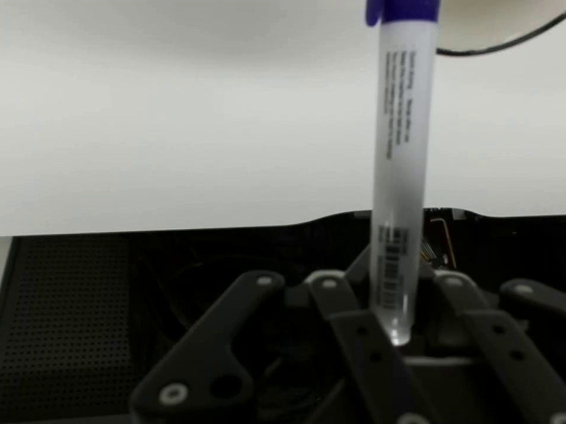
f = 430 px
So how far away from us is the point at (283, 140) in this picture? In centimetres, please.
37.5 cm
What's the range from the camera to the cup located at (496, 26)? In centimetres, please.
18.7 cm
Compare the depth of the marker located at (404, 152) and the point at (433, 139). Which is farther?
the point at (433, 139)
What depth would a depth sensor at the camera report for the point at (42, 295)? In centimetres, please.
73.7 cm
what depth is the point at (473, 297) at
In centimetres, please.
11.7 cm
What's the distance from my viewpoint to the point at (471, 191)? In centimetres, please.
47.1 cm
